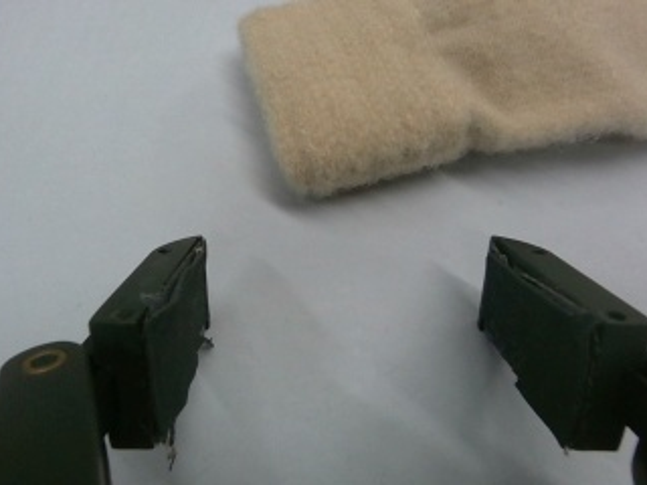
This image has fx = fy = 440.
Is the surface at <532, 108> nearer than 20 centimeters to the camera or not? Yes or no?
Yes.
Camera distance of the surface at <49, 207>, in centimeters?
Its depth is about 12.0 centimeters.
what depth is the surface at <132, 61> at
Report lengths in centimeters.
Around 15.0 centimeters.
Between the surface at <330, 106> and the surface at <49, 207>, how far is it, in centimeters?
Around 8.3 centimeters, point to point.
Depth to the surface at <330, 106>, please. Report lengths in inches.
That's 4.6 inches.
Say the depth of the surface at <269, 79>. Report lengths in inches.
It's roughly 4.8 inches from the lens.
